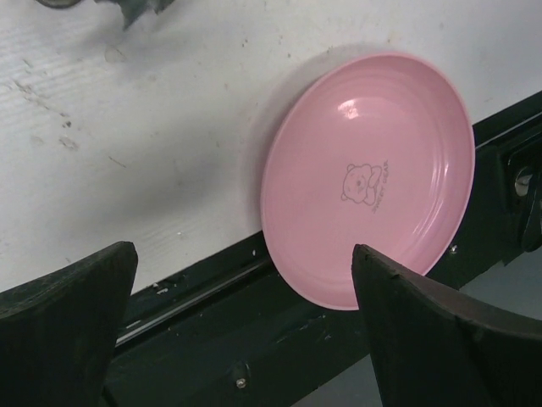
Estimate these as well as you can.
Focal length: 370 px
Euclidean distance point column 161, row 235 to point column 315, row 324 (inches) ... 6.2
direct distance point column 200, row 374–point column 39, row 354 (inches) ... 8.9
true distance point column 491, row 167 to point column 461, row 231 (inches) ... 2.7
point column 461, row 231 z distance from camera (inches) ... 14.6
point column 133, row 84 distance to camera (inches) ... 8.7
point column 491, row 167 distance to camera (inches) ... 14.5
